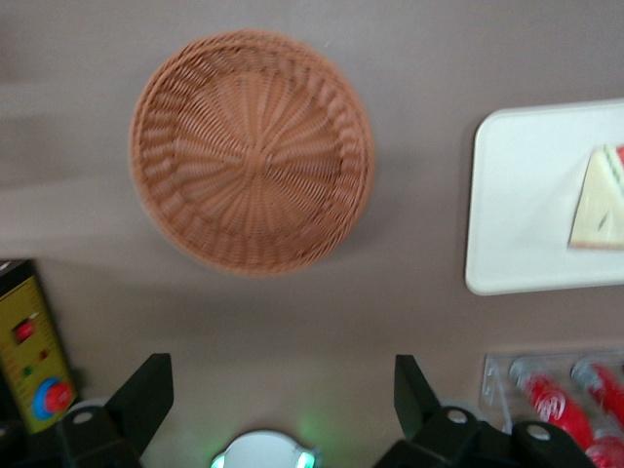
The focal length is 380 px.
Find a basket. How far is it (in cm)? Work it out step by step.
Position in the image: (252, 151)
Endpoints: (252, 31), (252, 274)
Size in pixels = 274 − 31 = 243 px
Actual size ≈ 29.1 cm
Distance = focal length × actual size ÷ size in pixels = 380 × 29.1 ÷ 243 = 45.5 cm
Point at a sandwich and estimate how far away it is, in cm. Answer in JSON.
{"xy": [601, 201], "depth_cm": 53.6}
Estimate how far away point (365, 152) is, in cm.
44.9
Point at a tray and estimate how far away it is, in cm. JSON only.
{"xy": [516, 195], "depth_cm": 53.1}
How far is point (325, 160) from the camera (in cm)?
49.6
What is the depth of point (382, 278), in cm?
57.8
